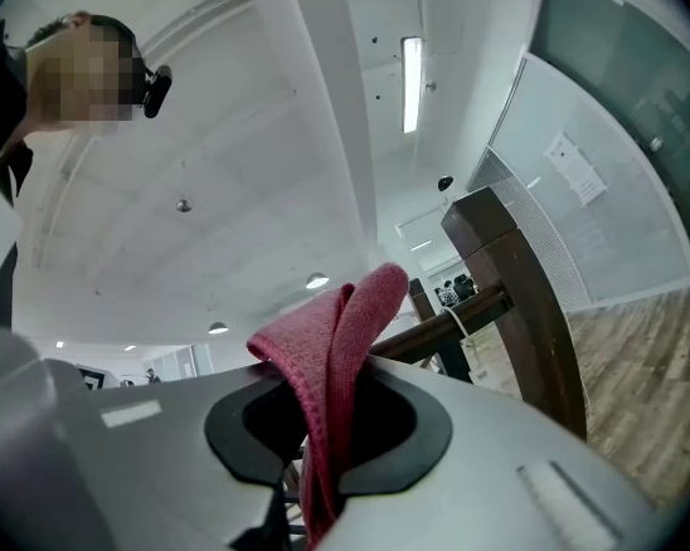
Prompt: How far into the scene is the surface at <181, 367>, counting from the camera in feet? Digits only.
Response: 16.6

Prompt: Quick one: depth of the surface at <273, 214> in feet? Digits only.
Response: 11.1

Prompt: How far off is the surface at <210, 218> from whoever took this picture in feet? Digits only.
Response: 9.1

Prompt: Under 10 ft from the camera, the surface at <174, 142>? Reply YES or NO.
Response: YES

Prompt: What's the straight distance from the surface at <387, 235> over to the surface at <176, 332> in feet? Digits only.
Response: 19.5

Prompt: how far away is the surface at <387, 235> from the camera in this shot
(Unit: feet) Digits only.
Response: 9.8

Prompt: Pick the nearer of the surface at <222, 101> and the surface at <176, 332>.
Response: surface at <222, 101>

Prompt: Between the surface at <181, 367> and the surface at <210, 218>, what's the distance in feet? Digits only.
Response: 19.6

